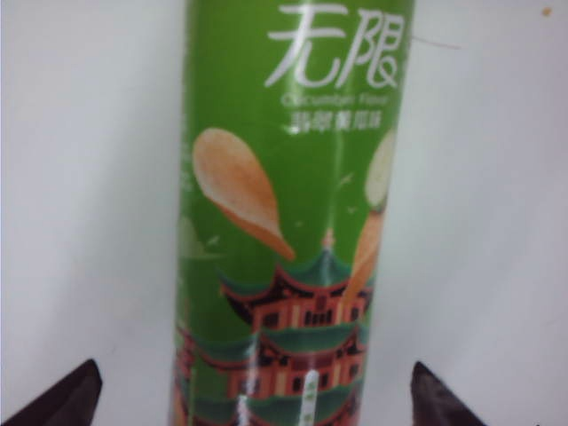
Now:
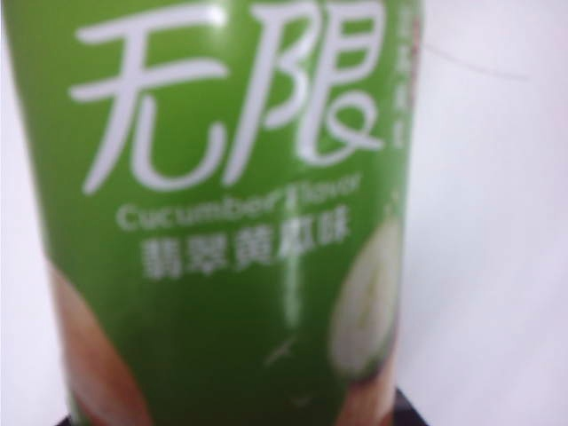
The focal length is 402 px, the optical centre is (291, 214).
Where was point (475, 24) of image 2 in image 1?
out of view
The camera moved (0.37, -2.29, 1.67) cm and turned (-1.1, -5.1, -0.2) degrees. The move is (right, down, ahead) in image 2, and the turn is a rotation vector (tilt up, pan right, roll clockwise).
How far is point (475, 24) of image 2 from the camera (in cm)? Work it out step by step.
In image 1: out of view, so can't triangulate
Estimated depth ~ 12.5 cm
